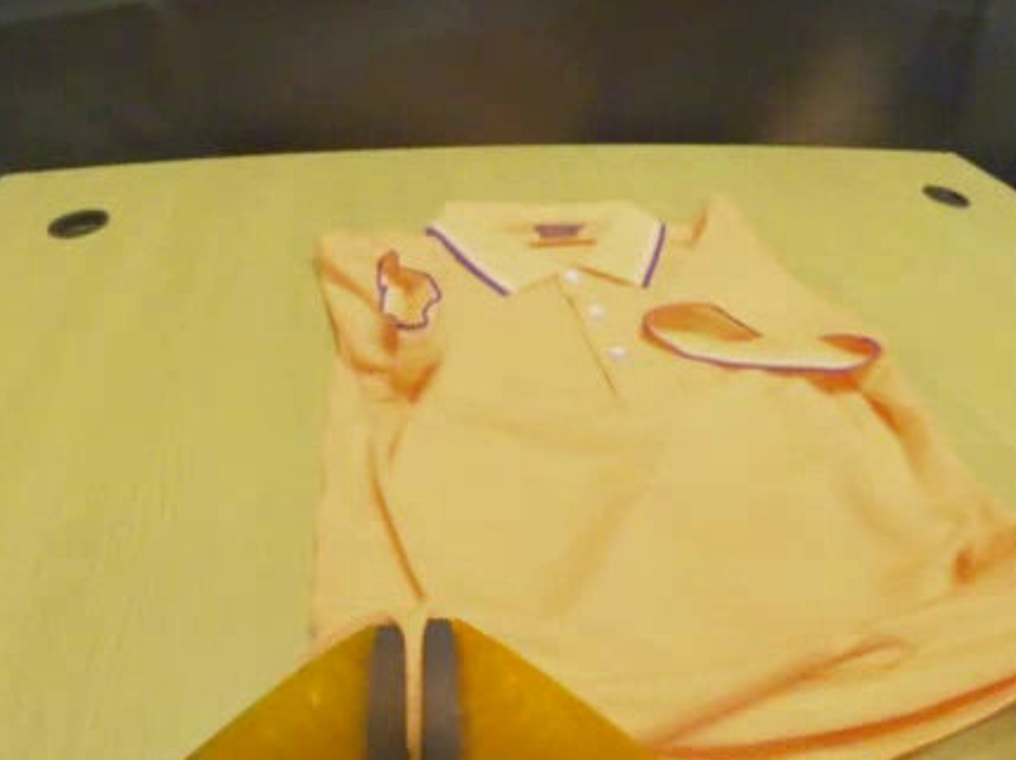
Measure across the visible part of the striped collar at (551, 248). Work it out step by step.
Real span ≈ 16.8 cm
Opposite edges: (446, 248), (661, 248)
Apparent span = 661 - 446 = 215 px
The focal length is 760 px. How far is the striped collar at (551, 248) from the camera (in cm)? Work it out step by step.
Distance = focal length · real span / apparent span = 760 · 16.8 / 215 = 59.4 cm
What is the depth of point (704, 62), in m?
0.78
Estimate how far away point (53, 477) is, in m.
0.36
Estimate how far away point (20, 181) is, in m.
0.77
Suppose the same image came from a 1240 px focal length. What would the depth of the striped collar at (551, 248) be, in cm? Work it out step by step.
Distance = focal length · real span / apparent span = 1240 · 16.8 / 215 = 96.9 cm
